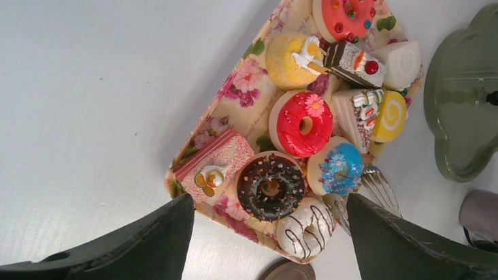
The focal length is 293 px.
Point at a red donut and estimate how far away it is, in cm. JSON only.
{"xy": [300, 124], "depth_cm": 29.3}
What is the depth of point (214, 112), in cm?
26.9
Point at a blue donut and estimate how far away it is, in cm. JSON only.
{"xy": [335, 167], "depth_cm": 31.1}
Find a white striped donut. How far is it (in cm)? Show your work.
Pixel: (306, 228)
Endpoints: (284, 250), (329, 209)
Span in pixels = √((329 - 284)² + (250 - 209)²) = 61 px
Real span ≈ 6.7 cm
Distance from the camera = focal length × real span / span in pixels = 293 × 6.7 / 61 = 32.2 cm
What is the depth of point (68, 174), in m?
0.225
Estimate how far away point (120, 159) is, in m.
0.241
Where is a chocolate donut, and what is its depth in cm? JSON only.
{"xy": [270, 187], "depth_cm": 28.1}
